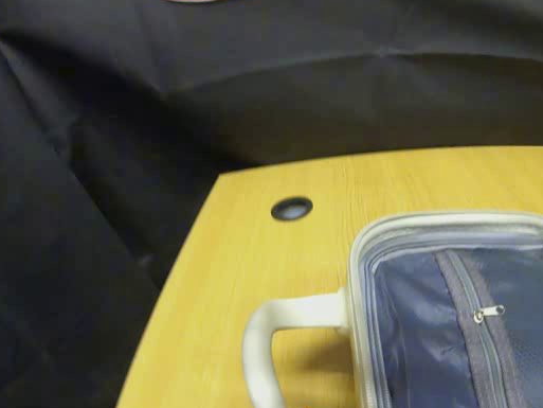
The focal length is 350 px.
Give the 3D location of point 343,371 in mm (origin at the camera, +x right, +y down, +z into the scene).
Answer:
(45, 117, 180)

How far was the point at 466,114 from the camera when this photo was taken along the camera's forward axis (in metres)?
0.40

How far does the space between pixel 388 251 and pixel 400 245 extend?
10 millimetres

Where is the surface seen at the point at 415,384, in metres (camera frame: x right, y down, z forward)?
(0.075, 0.102, 0.137)

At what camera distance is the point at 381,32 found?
364mm

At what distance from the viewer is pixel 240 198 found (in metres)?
0.43

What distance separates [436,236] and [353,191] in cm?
17.8

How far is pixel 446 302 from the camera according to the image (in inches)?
6.89

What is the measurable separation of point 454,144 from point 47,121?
586mm

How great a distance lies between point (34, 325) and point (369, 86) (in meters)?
0.60

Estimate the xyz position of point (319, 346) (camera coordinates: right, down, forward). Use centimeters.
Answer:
(3.1, 10.6, 20.2)

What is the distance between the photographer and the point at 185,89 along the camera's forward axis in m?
0.43

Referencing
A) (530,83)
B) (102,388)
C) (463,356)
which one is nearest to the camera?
(463,356)

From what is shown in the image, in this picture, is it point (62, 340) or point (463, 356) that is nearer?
point (463, 356)

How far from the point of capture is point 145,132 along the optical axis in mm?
473

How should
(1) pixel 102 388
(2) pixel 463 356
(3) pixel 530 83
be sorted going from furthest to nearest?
1. (1) pixel 102 388
2. (3) pixel 530 83
3. (2) pixel 463 356

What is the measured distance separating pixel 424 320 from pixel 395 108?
345mm

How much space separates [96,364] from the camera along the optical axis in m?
0.44

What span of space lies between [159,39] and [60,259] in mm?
372

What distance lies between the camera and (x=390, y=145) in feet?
1.47

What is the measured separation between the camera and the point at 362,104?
423 mm

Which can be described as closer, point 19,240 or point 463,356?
point 463,356

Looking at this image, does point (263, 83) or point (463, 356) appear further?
point (263, 83)
